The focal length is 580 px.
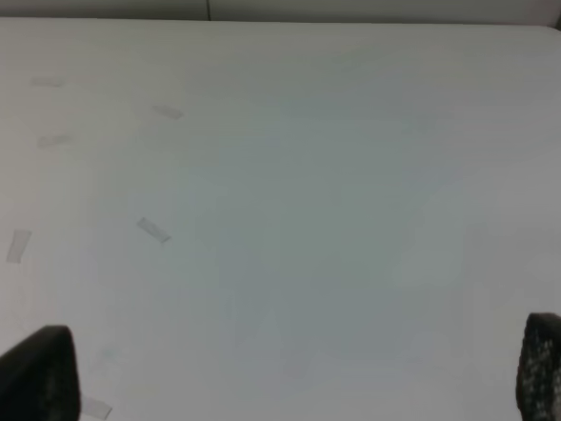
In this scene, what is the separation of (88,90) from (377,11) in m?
0.359

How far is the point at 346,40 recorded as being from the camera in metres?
0.675

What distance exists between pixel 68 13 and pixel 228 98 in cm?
26.9

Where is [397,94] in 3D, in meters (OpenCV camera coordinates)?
(0.123, -0.121, 0.611)

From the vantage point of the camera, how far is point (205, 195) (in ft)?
1.676

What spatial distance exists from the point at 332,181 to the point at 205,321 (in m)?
0.179

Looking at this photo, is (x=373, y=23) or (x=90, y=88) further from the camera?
(x=373, y=23)

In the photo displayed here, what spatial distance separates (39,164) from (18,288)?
13.3cm

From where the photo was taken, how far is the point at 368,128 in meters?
0.575

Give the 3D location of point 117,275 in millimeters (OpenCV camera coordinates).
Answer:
(-127, 51, 453)

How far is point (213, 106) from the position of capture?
1.937ft

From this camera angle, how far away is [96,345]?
41.4cm

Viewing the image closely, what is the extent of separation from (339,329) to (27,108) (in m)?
0.381

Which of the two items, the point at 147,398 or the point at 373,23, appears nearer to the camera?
the point at 147,398

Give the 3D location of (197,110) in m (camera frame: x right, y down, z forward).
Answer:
(-0.083, -0.100, 0.585)

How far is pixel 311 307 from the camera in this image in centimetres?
43.9

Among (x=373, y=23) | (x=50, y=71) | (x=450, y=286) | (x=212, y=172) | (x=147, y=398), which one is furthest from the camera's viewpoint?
(x=373, y=23)

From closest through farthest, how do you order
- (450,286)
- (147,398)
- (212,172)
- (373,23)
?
(147,398)
(450,286)
(212,172)
(373,23)

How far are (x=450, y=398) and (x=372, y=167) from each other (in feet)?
0.733

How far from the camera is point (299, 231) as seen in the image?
1.596ft

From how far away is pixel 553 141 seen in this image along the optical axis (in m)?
0.569

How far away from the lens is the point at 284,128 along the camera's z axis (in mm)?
572

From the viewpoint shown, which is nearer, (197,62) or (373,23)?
(197,62)
